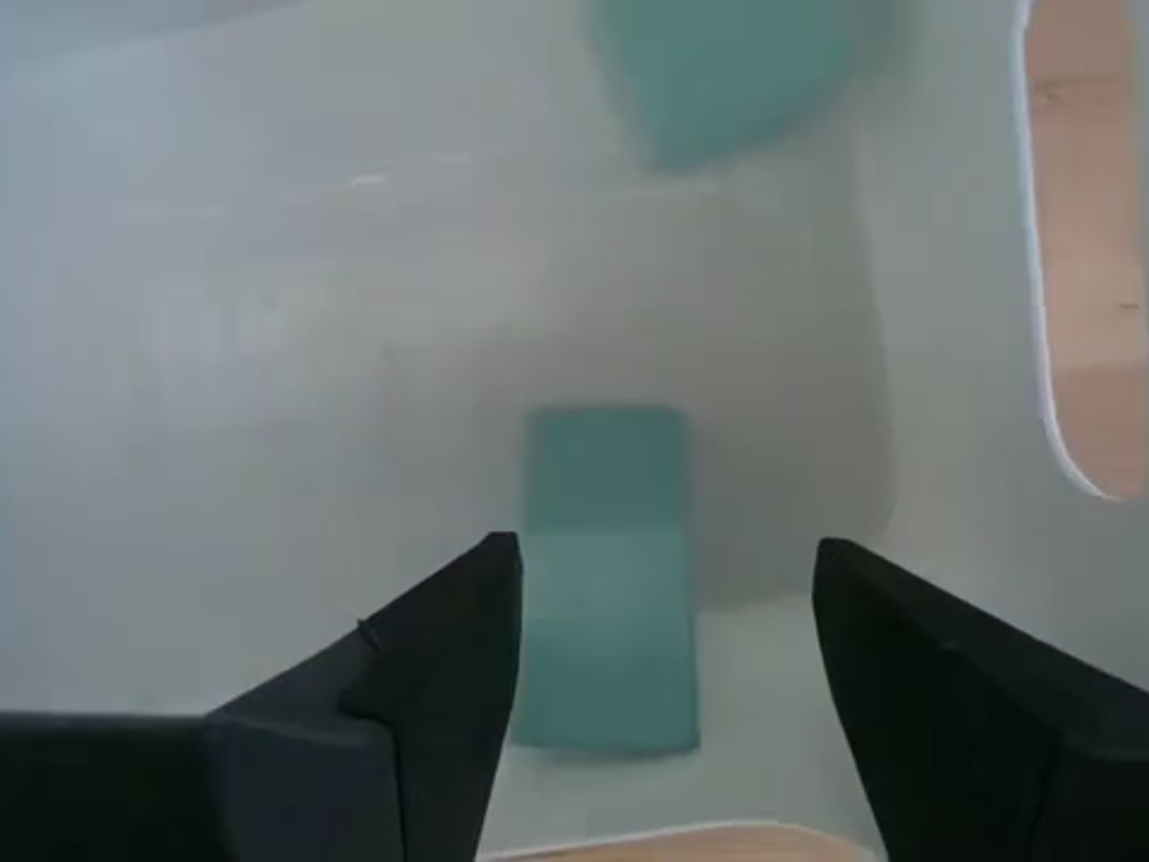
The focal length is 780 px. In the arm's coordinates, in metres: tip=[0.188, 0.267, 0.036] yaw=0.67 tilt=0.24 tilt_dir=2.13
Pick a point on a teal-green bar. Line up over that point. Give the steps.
Teal-green bar: pixel (606, 575)
Spot straight below the gripper: (642, 516)
Gap right in the picture ≈ -0.007 m
Gap up in the picture ≈ -0.011 m
Picture right, in the arm's axes = (cos(yaw), sin(yaw)) = (cos(0.67), sin(0.67)) = (0.784, 0.621)
Picture up, in the arm's axes = (-sin(yaw), cos(yaw)) = (-0.621, 0.784)
Move = gap right × picture right + gap up × picture up = -0.007 × (0.784, 0.621) + (-0.011) × (-0.621, 0.784) = (0.001, -0.013) m
Target = tip + move = (0.188, 0.267) + (0.001, -0.013) = (0.189, 0.254) m
Distance to move = √(0.001² + (-0.013)²) = 0.013 m
Lined up before the move (within 0.02 m)? 0.013 < 0.02, so yes
